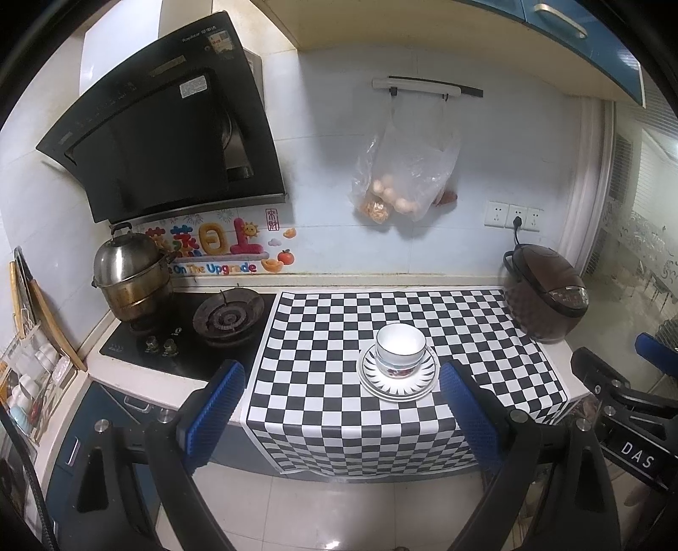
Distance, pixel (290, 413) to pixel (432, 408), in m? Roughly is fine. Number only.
0.32
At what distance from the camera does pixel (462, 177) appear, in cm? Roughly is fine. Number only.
69
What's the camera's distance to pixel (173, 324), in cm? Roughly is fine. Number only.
78
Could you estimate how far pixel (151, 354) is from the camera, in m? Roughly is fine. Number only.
0.66
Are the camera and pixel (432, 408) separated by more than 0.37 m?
Yes.
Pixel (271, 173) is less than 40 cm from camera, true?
No.
